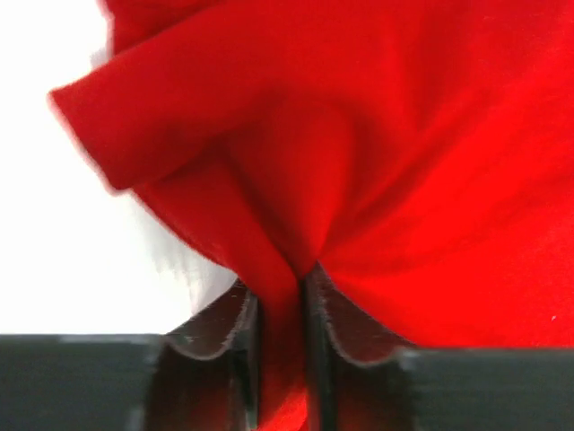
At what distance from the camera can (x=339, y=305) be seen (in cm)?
9.6

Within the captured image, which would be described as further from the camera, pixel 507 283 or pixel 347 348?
pixel 507 283

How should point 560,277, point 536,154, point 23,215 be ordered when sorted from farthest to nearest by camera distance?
point 560,277 > point 536,154 > point 23,215

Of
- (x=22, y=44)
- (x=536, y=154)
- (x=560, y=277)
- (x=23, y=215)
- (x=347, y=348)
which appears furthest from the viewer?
(x=560, y=277)

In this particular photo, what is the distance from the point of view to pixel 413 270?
0.495 feet

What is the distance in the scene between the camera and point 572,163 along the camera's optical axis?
0.148m

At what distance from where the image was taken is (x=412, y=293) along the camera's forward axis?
156 millimetres

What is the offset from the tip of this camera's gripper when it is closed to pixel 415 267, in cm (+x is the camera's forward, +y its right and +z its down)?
(0.1, 5.1, 0.1)

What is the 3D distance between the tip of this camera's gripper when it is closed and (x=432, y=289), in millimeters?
62

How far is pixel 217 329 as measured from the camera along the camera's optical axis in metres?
0.080

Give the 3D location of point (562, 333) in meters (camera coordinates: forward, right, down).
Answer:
(0.179, 0.130, 0.056)

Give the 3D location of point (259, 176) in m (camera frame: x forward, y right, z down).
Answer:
(0.122, -0.009, -0.012)

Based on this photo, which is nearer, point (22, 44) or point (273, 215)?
point (22, 44)

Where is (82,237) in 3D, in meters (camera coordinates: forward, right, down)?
(0.127, -0.067, 0.007)

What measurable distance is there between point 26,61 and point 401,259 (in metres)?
0.133

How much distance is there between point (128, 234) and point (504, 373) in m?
0.121

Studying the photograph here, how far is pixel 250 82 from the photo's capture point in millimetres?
110

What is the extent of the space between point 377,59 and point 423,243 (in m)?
0.069

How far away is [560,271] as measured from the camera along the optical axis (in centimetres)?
16.5

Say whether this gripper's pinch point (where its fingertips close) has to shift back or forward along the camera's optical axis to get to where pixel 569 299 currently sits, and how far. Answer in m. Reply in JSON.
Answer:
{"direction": "forward", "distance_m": 0.022}

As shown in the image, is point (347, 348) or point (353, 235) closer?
point (347, 348)

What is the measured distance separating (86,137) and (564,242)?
0.183 m

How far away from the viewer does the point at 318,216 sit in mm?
128

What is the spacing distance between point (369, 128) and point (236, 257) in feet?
0.192

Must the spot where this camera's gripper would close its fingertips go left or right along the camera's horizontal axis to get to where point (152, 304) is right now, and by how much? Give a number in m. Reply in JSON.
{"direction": "left", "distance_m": 0.051}

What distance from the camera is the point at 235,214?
0.123 m
